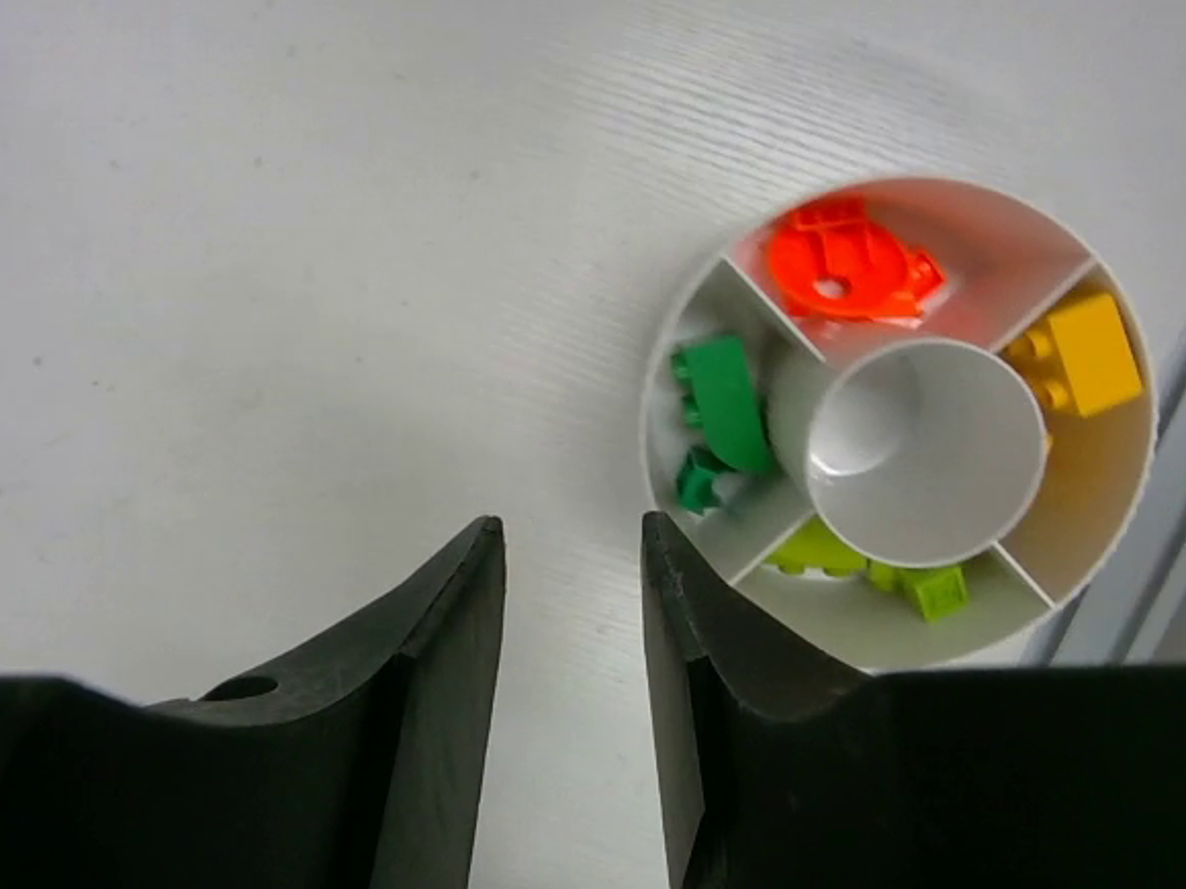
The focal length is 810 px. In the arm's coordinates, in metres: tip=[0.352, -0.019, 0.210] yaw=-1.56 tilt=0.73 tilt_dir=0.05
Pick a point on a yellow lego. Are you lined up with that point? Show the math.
Yellow lego: pixel (1076, 360)
Going straight down, the gripper lands at: (606, 409)
Gap right in the image ≈ 0.139 m
Gap up in the image ≈ 0.024 m
Image right, in the arm's axes = (cos(yaw), sin(yaw)) = (cos(-1.56), sin(-1.56)) = (0.011, -1.000)
Image up, in the arm's axes = (-sin(yaw), cos(yaw)) = (1.000, 0.011)
Move = gap right × image right + gap up × image up = 0.139 × (0.011, -1.000) + 0.024 × (1.000, 0.011) = (0.026, -0.139) m
New position = tip + move = (0.352, -0.019) + (0.026, -0.139) = (0.378, -0.158) m
Distance to move = √(0.026² + (-0.139)²) = 0.141 m
Lined up (within 0.02 m)? 0.141 ≥ 0.02, so no
